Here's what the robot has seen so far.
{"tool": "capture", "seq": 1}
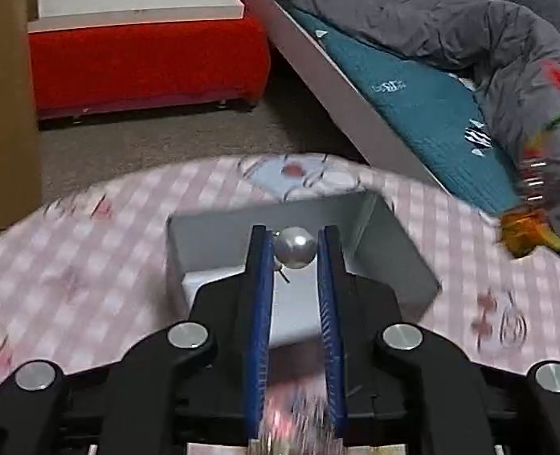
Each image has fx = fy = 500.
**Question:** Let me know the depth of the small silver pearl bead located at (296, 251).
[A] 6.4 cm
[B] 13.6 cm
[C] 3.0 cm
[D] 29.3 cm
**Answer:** B

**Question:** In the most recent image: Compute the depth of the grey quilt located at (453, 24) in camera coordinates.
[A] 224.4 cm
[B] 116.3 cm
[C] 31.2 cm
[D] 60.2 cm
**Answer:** B

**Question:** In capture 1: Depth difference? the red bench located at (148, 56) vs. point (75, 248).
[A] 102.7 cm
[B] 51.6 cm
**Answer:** A

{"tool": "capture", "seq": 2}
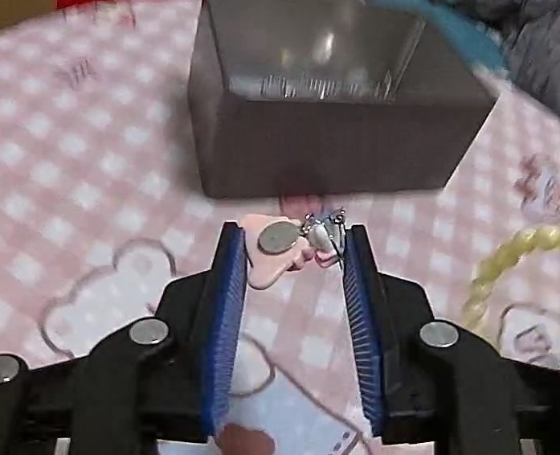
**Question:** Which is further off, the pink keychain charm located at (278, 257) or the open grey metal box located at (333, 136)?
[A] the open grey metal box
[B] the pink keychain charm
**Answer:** A

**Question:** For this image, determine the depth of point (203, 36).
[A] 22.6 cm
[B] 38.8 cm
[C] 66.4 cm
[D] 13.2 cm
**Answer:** A

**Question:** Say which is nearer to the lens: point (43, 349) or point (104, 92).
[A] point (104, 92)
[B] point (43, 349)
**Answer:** B

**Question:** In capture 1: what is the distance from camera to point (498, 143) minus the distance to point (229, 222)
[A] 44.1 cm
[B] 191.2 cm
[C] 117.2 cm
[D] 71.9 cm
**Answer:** D

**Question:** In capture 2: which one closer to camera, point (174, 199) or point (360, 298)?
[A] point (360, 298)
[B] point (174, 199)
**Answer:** A

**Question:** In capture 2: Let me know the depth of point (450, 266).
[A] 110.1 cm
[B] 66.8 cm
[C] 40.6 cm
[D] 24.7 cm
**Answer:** D

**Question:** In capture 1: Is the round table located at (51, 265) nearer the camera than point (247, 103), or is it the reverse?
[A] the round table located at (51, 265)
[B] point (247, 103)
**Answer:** A

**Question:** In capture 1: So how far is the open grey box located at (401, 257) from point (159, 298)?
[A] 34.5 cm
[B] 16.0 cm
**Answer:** B

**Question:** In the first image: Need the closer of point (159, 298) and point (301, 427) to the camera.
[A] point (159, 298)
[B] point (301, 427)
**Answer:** B

